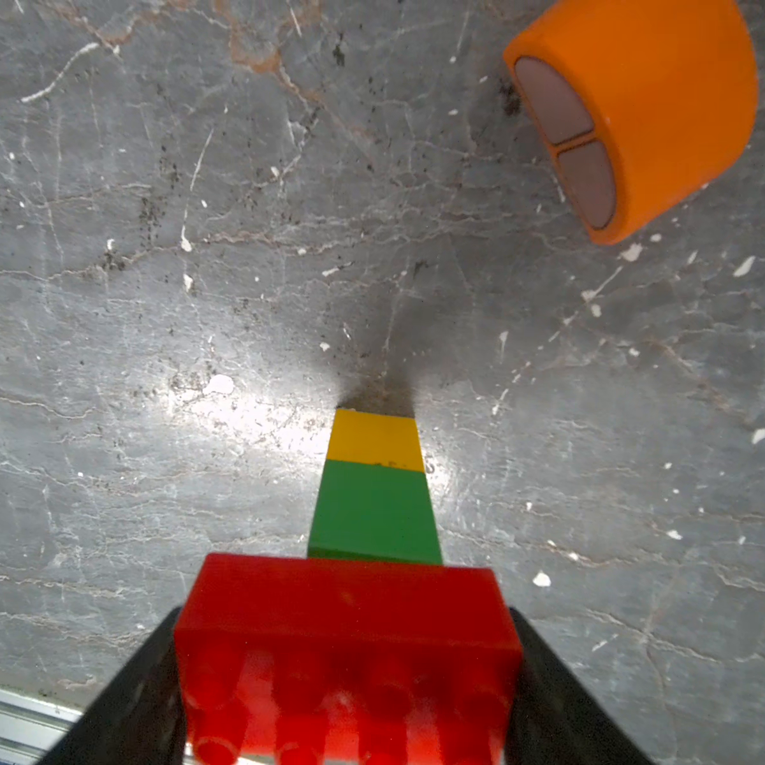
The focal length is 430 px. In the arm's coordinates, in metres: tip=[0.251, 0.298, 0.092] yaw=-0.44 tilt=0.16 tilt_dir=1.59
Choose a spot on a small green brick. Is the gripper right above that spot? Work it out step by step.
Small green brick: pixel (373, 521)
Going straight down, the gripper lands at: (351, 628)
Gap right in the image ≈ 0.004 m
Gap up in the image ≈ 0.012 m
Image right, in the arm's axes = (cos(yaw), sin(yaw)) = (cos(-0.44), sin(-0.44)) = (0.905, -0.426)
Image up, in the arm's axes = (-sin(yaw), cos(yaw)) = (0.426, 0.905)
Move = gap right × image right + gap up × image up = 0.004 × (0.905, -0.426) + 0.012 × (0.426, 0.905) = (0.009, 0.009) m
Target = tip + move = (0.251, 0.298) + (0.009, 0.009) = (0.260, 0.307) m
Length of the move = √(0.009² + 0.009²) = 0.013 m
Lined up (within 0.02 m)? 0.013 < 0.02, so yes
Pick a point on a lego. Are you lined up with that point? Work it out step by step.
Lego: pixel (339, 660)
Going straight down, the gripper lands at: (351, 628)
Gap right in the image ≈ -0.001 m
Gap up in the image ≈ 0.009 m (measured parallel to the ground, though from here the point appears below the landing spot)
Image right, in the arm's axes = (cos(yaw), sin(yaw)) = (cos(-0.44), sin(-0.44)) = (0.905, -0.426)
Image up, in the arm's axes = (-sin(yaw), cos(yaw)) = (0.426, 0.905)
Move = gap right × image right + gap up × image up = -0.001 × (0.905, -0.426) + 0.009 × (0.426, 0.905) = (0.003, 0.009) m
Target = tip + move = (0.251, 0.298) + (0.003, 0.009) = (0.254, 0.307) m
Length of the move = √(0.003² + 0.009²) = 0.009 m
Lined up (within 0.02 m)? 0.009 < 0.02, so yes
